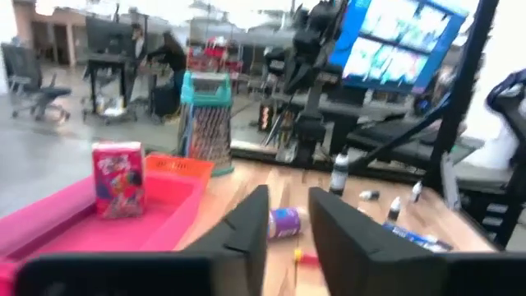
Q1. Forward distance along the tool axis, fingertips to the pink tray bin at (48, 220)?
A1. Close to 0.208 m.

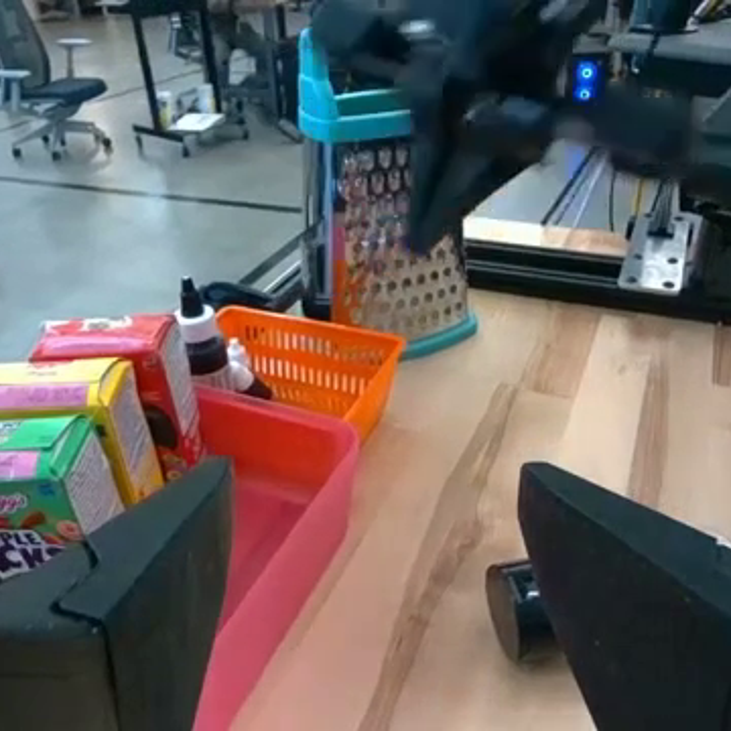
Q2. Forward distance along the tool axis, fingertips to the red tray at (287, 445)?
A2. Close to 0.260 m.

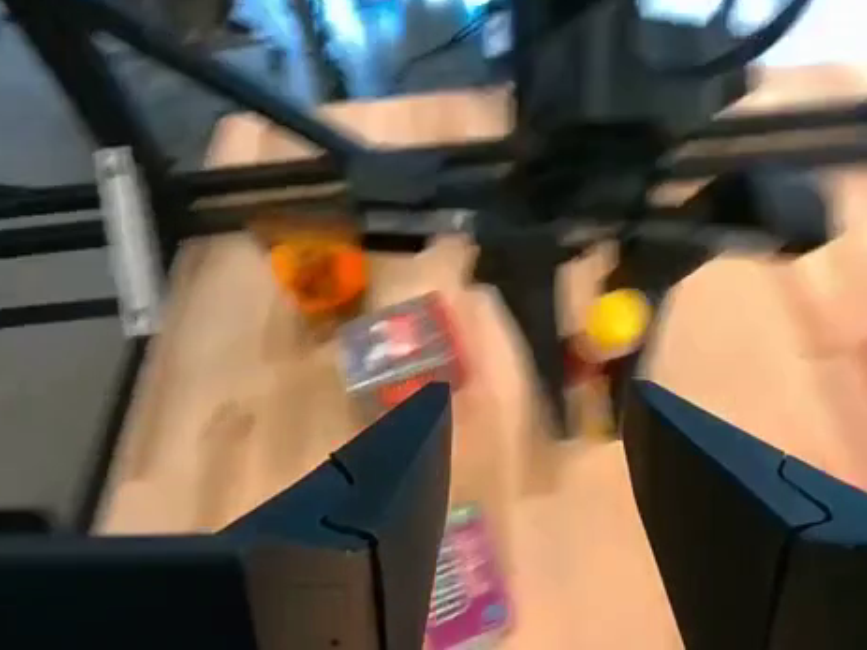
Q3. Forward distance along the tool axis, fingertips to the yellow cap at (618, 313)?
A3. Close to 0.081 m.

